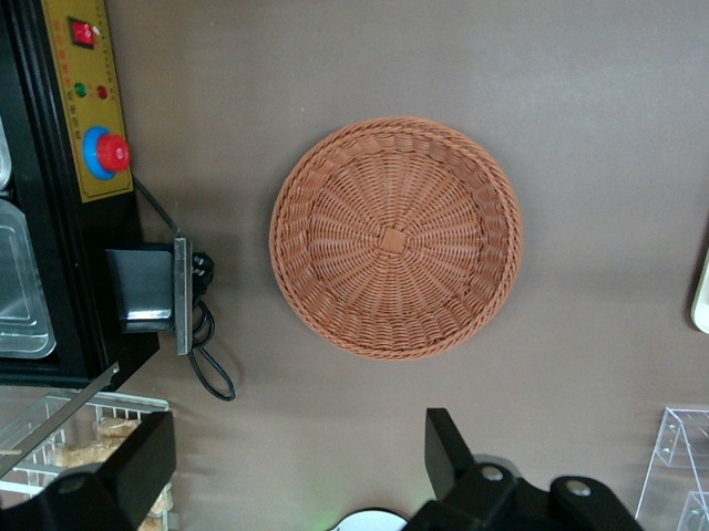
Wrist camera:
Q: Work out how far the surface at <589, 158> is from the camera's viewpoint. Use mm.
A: 504 mm
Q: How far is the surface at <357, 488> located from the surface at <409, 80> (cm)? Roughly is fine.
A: 61 cm
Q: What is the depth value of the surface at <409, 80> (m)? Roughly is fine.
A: 0.49 m
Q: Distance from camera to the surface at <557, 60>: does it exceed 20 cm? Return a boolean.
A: true
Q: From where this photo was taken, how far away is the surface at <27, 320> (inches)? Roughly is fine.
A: 20 in
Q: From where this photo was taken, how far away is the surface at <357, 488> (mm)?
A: 688 mm
